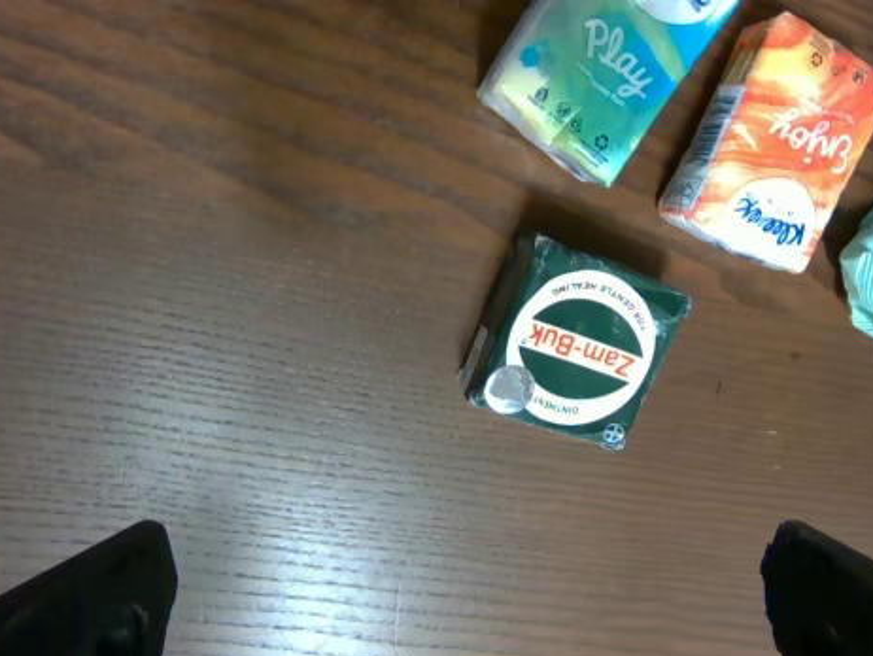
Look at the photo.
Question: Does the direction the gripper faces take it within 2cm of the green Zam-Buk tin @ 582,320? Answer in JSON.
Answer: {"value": false}

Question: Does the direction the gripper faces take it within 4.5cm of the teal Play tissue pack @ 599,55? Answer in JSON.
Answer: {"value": false}

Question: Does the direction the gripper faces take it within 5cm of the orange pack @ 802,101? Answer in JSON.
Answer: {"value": false}

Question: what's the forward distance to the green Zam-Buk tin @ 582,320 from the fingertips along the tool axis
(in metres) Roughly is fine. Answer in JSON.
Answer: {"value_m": 0.12}

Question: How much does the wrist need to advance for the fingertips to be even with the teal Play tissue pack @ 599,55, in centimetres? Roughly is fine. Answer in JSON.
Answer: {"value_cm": 13}

